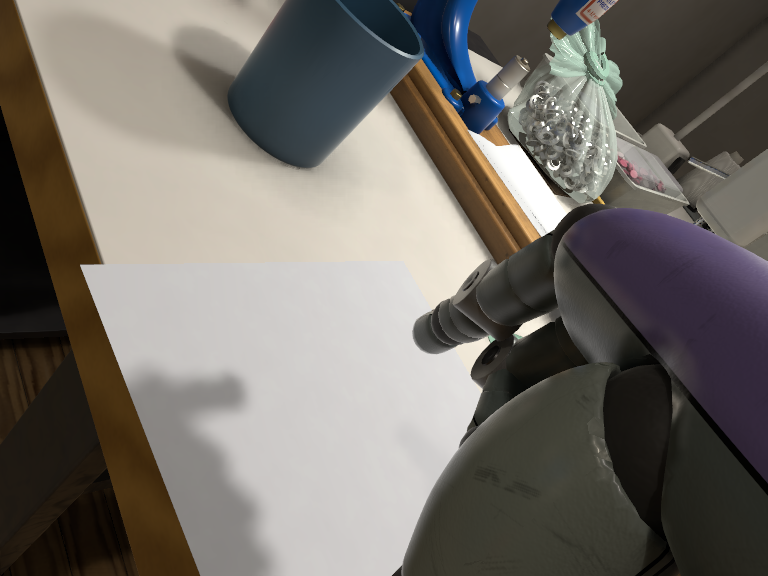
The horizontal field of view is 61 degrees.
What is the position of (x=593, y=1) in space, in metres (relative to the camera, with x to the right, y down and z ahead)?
(0.155, -0.212, 0.481)

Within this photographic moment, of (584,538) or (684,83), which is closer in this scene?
(584,538)

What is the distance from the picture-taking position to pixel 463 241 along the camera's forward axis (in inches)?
18.29

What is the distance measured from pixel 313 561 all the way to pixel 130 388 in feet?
0.29

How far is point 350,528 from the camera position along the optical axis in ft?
0.81

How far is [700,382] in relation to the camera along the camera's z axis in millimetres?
72

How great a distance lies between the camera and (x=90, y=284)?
9.17 inches

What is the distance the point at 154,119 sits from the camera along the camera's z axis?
313mm

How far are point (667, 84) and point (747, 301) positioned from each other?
9.152ft

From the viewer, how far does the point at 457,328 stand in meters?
0.18

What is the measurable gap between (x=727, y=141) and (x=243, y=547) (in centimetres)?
274.9

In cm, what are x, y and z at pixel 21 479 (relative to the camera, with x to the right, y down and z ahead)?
(-35.1, 18.5, 62.7)

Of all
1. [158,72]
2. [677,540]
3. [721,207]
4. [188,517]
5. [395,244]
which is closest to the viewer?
[677,540]

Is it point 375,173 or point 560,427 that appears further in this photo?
point 375,173

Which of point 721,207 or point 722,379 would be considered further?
point 721,207

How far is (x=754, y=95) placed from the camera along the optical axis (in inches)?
96.29

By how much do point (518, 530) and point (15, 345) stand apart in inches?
43.51

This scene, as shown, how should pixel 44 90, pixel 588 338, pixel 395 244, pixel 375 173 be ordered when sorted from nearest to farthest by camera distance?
pixel 588 338 < pixel 44 90 < pixel 395 244 < pixel 375 173

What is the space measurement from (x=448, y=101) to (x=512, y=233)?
0.429 ft

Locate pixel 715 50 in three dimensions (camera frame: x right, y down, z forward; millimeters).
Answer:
(1261, -904, 2466)

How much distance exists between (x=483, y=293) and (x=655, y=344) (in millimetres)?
78

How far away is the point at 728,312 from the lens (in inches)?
3.06

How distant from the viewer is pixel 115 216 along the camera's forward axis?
0.853ft
